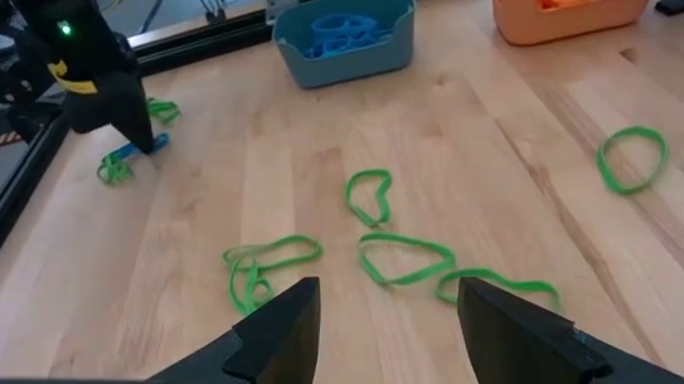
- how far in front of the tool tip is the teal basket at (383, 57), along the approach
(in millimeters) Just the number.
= 374
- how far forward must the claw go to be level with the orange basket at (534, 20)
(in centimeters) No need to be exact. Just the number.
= 35
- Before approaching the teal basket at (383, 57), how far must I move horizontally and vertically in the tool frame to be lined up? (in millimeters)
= right by 19 / up by 81
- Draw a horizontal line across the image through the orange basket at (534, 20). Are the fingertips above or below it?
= below
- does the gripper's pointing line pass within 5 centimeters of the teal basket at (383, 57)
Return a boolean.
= false
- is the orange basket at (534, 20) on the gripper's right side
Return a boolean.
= true
